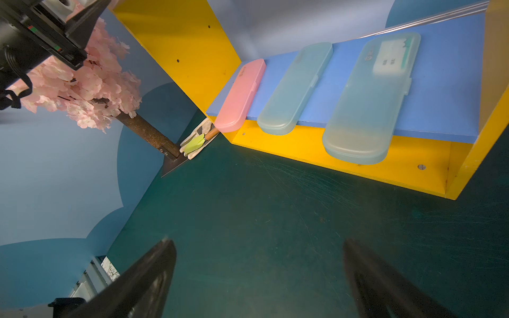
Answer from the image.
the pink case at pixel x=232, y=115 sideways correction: 52 millimetres left
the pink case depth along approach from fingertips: 312 millimetres
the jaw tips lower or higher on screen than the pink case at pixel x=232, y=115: lower
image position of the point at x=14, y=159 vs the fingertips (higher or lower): higher
